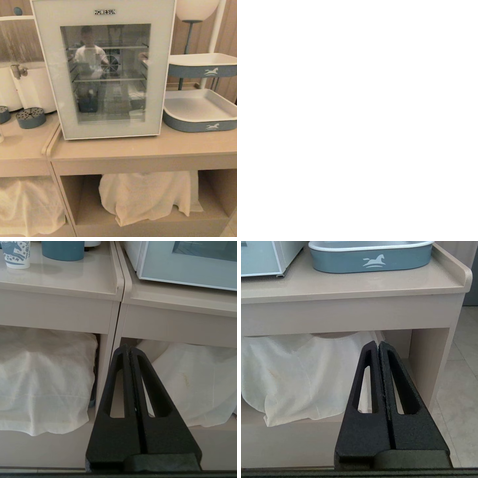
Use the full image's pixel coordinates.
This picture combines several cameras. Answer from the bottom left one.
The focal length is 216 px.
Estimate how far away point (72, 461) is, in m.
0.952
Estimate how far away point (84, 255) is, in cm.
64.2
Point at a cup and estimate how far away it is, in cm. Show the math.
Location: (15, 254)
Opposite edges: (3, 255), (29, 255)
Size in the image = 29 − 3 = 26 px
Actual size ≈ 5.5 cm
Depth = focal length × actual size / size in the image = 216 × 5.5 / 26 = 45.7 cm
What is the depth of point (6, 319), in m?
0.482
